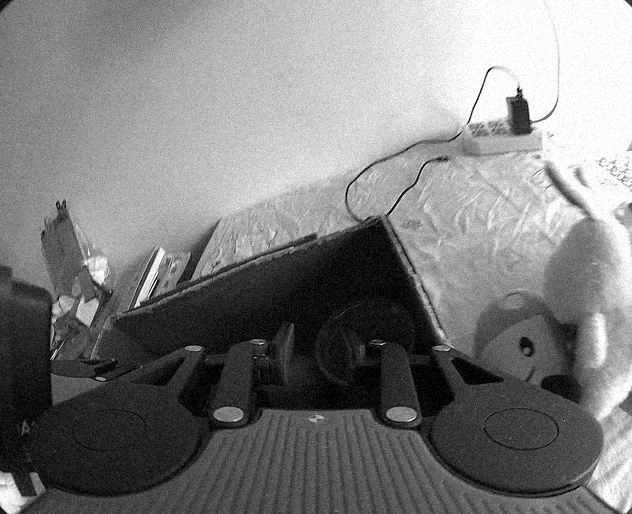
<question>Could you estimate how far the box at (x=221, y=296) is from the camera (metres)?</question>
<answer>0.244 m</answer>
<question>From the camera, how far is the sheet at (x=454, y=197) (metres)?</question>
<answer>0.406 m</answer>
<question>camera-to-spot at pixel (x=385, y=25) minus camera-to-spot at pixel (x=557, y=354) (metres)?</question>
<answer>0.292 m</answer>
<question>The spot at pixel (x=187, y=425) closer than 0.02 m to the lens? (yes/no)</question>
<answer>no</answer>
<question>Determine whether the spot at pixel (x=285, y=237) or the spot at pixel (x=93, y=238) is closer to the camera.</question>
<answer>the spot at pixel (x=285, y=237)</answer>
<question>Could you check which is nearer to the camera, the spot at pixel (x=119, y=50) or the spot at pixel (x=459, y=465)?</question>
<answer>the spot at pixel (x=459, y=465)</answer>
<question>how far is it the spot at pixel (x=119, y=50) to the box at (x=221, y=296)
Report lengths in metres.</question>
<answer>0.622 m</answer>
